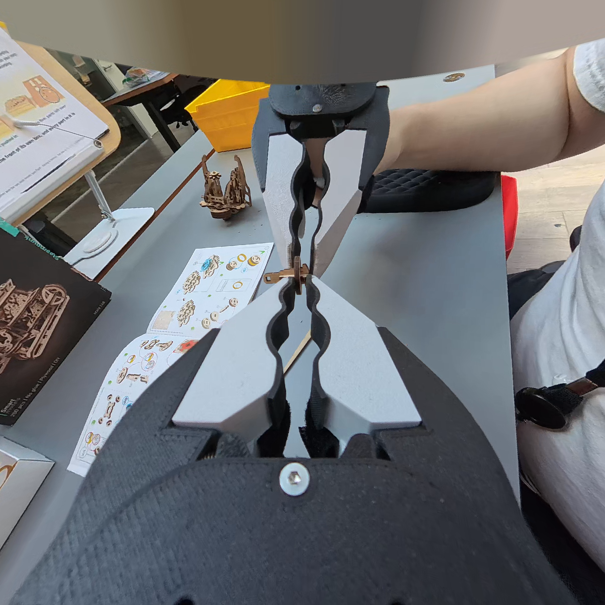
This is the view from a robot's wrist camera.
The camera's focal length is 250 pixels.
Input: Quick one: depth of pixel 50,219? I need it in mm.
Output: 3253 millimeters
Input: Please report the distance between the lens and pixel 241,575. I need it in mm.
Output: 39 millimeters
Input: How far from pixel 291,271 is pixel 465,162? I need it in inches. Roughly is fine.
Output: 10 inches
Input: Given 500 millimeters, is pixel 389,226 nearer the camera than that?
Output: yes
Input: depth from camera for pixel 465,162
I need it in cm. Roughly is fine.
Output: 28 centimeters
